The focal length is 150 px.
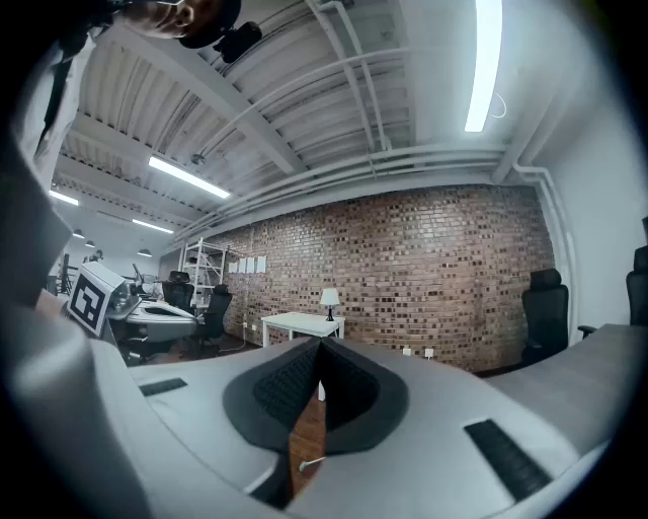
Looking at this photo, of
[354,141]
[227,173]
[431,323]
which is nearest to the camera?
[431,323]

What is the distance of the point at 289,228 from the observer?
2333 mm

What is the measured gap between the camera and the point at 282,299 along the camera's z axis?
2.142 meters

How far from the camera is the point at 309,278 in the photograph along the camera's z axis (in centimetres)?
202.9

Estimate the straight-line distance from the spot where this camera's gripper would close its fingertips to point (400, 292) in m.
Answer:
1.699

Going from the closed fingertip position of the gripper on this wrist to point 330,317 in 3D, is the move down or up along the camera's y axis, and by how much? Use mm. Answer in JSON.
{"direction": "down", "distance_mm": 594}

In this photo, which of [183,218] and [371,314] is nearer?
[371,314]

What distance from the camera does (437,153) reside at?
1356 mm

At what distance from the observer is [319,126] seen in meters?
1.408

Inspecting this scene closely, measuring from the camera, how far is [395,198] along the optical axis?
1731mm

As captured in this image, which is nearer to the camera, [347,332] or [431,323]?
[431,323]

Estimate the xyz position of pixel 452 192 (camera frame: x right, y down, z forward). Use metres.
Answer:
(1.568, -0.796, 1.437)

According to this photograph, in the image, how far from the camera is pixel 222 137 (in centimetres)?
140.7

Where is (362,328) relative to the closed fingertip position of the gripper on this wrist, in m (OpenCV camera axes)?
(0.466, 0.768, 1.518)

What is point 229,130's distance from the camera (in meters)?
1.333

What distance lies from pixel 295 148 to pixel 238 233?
2.050 meters

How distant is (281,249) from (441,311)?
2247mm

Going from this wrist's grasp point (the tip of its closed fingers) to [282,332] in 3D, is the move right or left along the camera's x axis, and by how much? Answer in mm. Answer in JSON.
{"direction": "left", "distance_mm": 574}

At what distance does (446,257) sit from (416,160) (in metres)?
1.108

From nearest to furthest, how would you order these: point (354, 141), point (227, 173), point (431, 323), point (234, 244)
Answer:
point (431, 323), point (354, 141), point (227, 173), point (234, 244)

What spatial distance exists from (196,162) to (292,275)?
1852mm

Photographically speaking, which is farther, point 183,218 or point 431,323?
point 183,218

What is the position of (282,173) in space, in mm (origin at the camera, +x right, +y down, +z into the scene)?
(-634, -1325, 2189)

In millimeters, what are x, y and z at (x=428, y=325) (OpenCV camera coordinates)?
(1117, 723, 1339)

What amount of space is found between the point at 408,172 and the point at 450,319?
5.969 feet

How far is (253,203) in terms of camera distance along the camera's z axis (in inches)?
91.67

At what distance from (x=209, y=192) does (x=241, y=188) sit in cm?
75.5
